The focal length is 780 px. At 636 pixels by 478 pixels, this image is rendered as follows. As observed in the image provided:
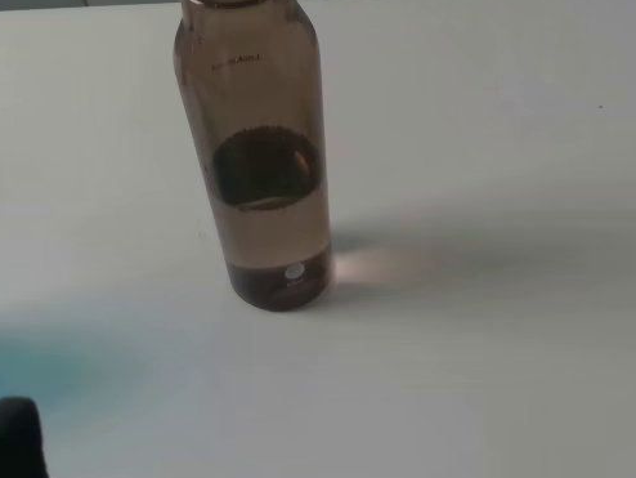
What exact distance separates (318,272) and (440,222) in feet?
0.306

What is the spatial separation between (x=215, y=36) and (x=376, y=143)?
0.238 m

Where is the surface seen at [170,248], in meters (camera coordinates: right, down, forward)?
(-0.090, 0.006, 0.482)

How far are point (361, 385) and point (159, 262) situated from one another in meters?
0.146

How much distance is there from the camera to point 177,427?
0.408 m

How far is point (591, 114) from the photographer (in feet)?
1.781

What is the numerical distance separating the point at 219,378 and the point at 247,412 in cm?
2.6

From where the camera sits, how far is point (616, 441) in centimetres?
39.6

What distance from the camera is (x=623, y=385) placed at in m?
0.415

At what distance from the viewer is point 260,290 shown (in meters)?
0.436

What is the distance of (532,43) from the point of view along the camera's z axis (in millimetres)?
594

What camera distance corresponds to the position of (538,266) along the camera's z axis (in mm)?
464

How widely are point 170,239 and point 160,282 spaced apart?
0.109ft

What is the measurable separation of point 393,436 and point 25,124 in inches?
13.47

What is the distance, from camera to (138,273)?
0.471 m

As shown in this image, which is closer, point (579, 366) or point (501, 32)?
point (579, 366)

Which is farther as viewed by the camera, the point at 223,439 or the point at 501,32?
the point at 501,32

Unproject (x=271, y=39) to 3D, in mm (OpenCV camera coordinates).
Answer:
(-19, -80, 314)

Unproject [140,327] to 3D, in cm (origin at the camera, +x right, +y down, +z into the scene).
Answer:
(-10.0, 5.0, 44.7)

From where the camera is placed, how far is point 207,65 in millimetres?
318

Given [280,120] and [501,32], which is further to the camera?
[501,32]
